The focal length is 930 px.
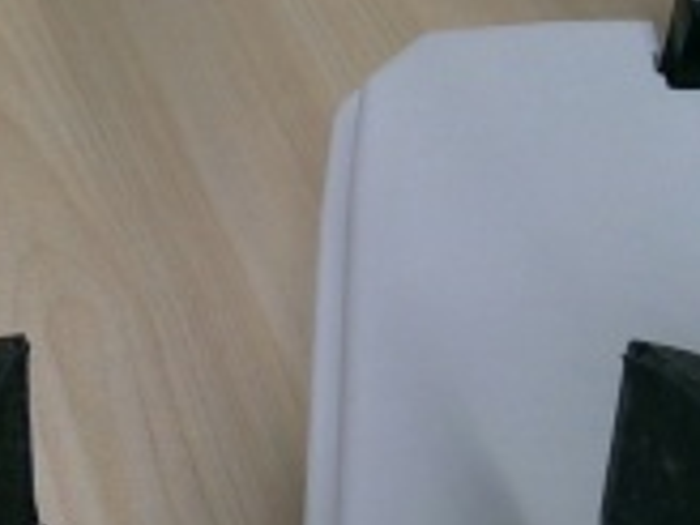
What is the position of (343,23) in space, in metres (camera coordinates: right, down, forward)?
(-0.002, -0.054, 0.218)

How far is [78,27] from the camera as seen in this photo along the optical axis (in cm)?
22.1

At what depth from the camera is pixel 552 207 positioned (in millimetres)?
156

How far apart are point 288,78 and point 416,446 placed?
103 mm

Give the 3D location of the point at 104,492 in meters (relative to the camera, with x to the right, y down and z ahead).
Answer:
(-0.045, 0.042, 0.164)

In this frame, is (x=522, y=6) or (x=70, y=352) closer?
(x=70, y=352)

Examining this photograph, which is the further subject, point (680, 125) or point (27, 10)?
point (27, 10)

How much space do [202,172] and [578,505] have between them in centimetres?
10.6

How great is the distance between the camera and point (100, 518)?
16.1 centimetres

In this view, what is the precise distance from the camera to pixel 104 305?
0.183 meters

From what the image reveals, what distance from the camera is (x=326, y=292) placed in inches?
6.32

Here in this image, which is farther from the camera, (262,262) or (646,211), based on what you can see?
(262,262)

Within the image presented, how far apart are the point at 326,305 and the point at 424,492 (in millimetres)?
39

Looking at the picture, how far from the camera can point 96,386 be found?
174mm

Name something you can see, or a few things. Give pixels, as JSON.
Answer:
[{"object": "lid", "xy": [603, 458]}]

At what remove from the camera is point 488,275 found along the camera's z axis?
0.151 m

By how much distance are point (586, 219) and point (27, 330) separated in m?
0.107

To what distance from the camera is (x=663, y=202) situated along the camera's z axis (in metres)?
0.156
